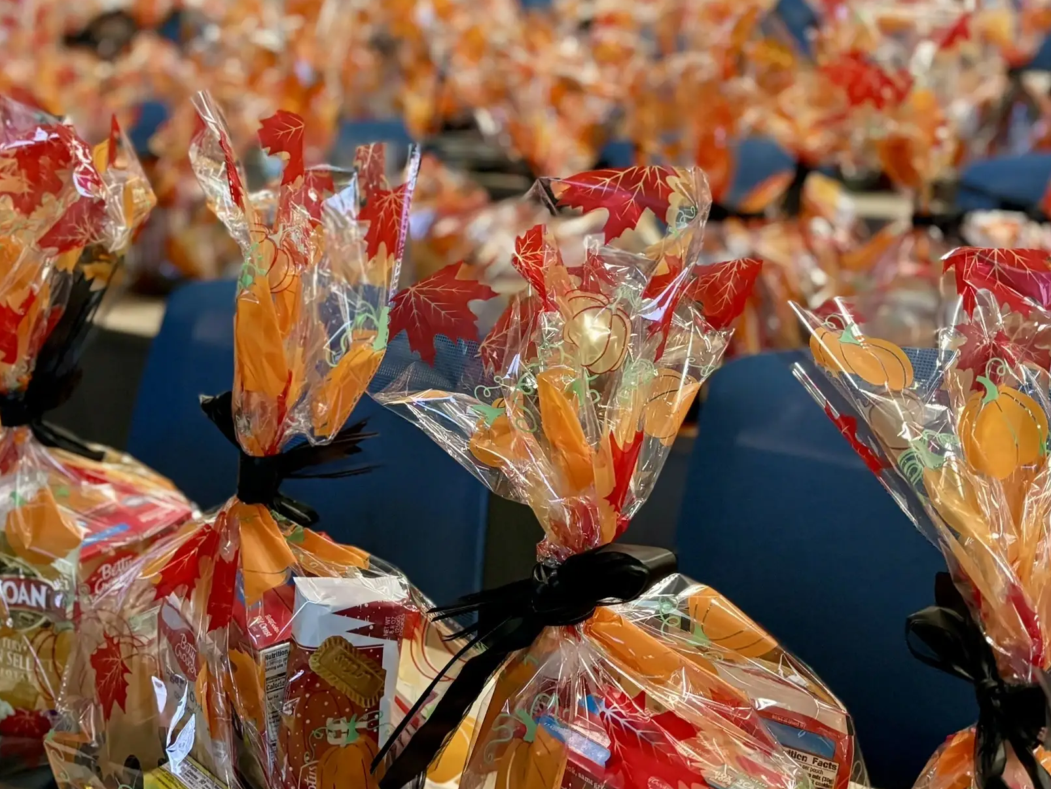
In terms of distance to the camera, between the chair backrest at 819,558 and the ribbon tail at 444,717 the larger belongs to the chair backrest.
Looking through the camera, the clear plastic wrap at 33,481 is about 128.7 cm away.
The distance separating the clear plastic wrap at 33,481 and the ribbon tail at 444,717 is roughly 36.6 cm.
